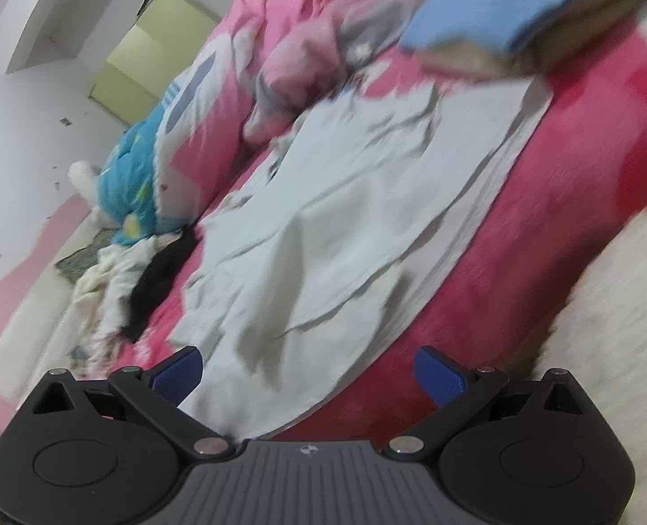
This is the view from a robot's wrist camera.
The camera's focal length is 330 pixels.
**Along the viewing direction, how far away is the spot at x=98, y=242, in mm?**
Maybe 1178 mm.

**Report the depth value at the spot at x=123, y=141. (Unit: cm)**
89 cm or so.

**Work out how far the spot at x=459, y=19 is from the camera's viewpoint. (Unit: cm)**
Looks like 18 cm.

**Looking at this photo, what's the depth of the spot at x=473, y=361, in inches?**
That's 7 in.

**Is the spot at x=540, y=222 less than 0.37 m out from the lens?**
yep

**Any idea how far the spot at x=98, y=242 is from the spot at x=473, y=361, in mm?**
Approximately 1444 mm.

